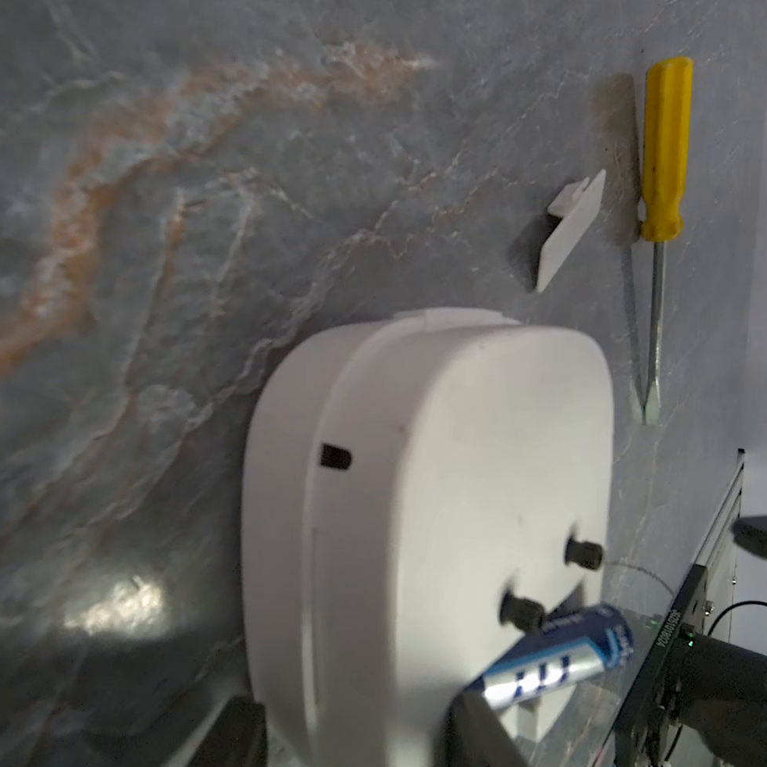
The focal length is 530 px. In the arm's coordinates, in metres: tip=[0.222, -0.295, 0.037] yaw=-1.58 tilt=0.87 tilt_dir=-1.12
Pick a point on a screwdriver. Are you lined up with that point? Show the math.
Screwdriver: pixel (661, 166)
Where the gripper would land, going straight down: (346, 723)
Gap right in the image ≈ 0.200 m
Gap up in the image ≈ 0.136 m
Image right, in the arm's axes = (cos(yaw), sin(yaw)) = (cos(-1.58), sin(-1.58)) = (-0.009, -1.000)
Image up, in the arm's axes = (-sin(yaw), cos(yaw)) = (1.000, -0.009)
Move = gap right * image right + gap up * image up = 0.200 * (-0.009, -1.000) + 0.136 * (1.000, -0.009) = (0.134, -0.201) m
Target = tip + move = (0.222, -0.295) + (0.134, -0.201) = (0.356, -0.496) m
Distance to move = sqrt(0.134^2 + (-0.201)^2) = 0.242 m
Lined up (within 0.02 m)? 0.242 >= 0.02, so no
